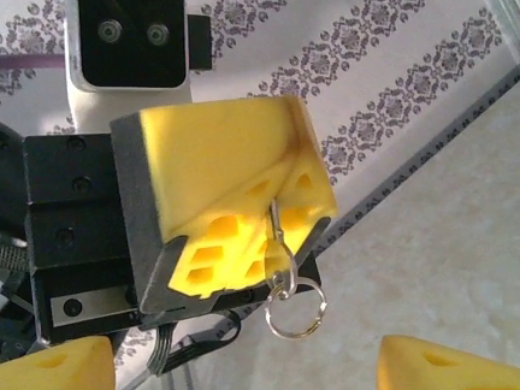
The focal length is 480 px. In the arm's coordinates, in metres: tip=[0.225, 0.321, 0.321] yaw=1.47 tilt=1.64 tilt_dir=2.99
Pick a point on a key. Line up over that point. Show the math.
Key: pixel (276, 238)
Spot straight below the gripper: below the image
Offset right in the image ≈ 0.012 m
Offset up in the image ≈ 0.034 m
Image right, in the arm's axes = (cos(yaw), sin(yaw)) = (cos(1.47), sin(1.47)) = (0.101, 0.995)
Image up, in the arm's axes = (-sin(yaw), cos(yaw)) = (-0.995, 0.101)
Move = offset right × image right + offset up × image up = 0.012 × (0.101, 0.995) + 0.034 × (-0.995, 0.101) = (-0.033, 0.015) m
Target = tip + move = (0.225, 0.321) + (-0.033, 0.015) = (0.192, 0.336) m
Distance to move = √((-0.033)² + 0.015²) = 0.036 m
Lined up to begin with (within 0.02 m)? 0.036 ≥ 0.02, so no
